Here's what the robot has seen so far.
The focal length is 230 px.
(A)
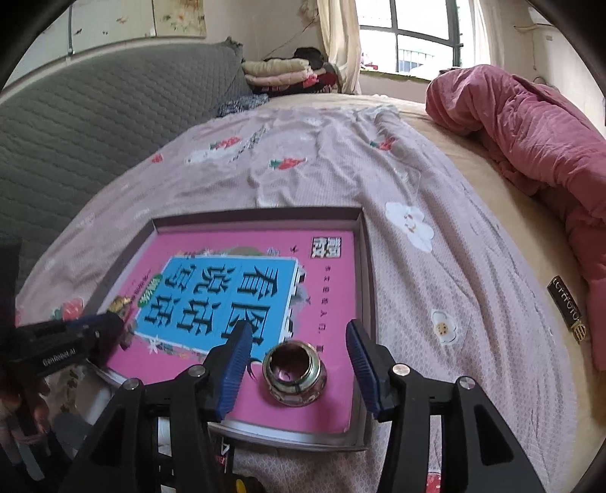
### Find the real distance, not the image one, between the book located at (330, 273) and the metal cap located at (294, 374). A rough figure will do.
Roughly 11 centimetres in a straight line.

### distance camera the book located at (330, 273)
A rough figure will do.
22 centimetres or so.

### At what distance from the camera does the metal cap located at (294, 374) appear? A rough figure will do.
The camera is 14 centimetres from the metal cap located at (294, 374).

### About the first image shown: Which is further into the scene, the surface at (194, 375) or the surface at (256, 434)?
The surface at (256, 434) is further away.

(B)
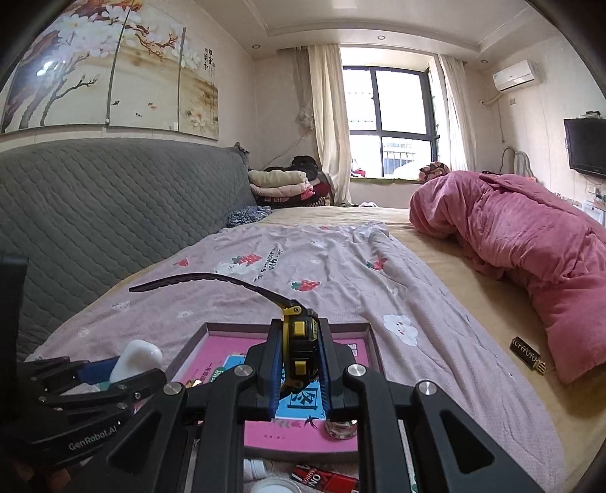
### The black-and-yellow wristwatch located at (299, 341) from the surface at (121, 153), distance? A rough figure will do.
About 102 centimetres.

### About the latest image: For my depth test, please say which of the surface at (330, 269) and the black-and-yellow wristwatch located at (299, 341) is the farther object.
The surface at (330, 269).

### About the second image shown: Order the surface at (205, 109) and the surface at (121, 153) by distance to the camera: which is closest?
Pretty sure it's the surface at (121, 153).

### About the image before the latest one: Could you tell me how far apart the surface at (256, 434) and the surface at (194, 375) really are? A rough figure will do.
About 9 centimetres, straight-line.

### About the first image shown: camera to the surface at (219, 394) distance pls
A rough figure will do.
Approximately 7 centimetres.

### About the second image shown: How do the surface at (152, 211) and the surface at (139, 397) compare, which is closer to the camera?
The surface at (139, 397) is closest.

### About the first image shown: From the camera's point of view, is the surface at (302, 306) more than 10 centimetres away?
Yes.

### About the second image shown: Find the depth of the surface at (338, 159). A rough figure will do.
That's 248 centimetres.

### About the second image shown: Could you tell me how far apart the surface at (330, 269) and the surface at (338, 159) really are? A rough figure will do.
Roughly 225 centimetres in a straight line.

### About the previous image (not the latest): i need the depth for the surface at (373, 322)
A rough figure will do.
About 15 centimetres.

